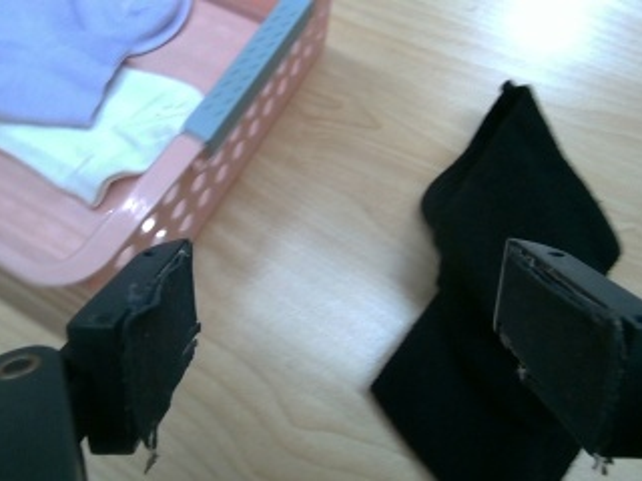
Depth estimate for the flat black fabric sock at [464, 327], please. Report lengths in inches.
~8.3 inches

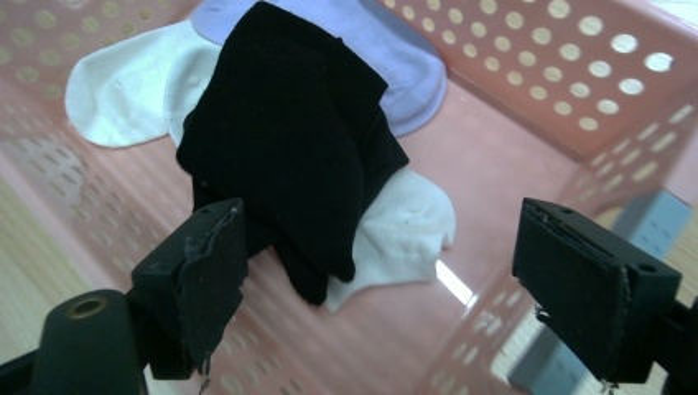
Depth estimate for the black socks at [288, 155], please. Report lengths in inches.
~6.5 inches

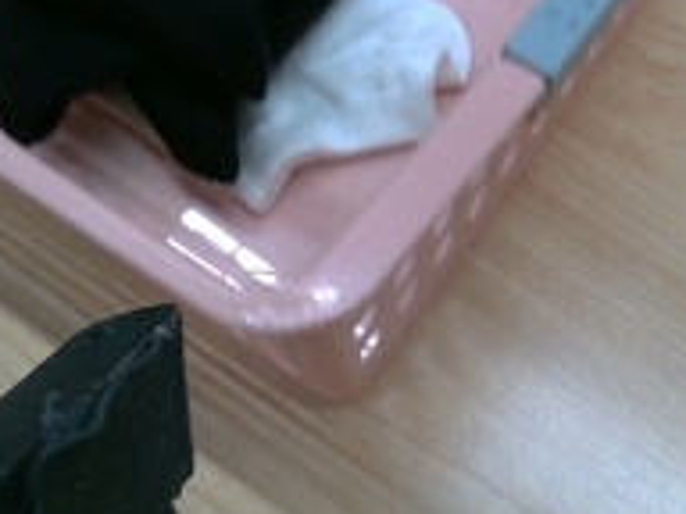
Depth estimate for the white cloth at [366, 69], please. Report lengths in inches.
~9.0 inches

